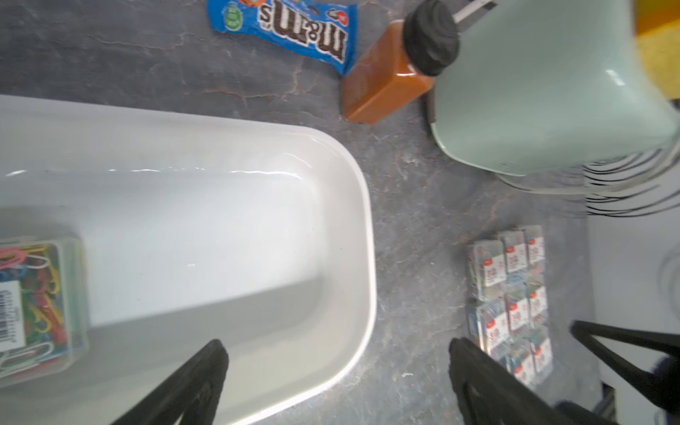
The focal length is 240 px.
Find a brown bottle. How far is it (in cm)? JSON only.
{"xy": [414, 49], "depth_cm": 15.9}
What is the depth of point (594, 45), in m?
0.166
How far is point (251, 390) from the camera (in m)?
0.154
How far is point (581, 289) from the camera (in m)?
0.486
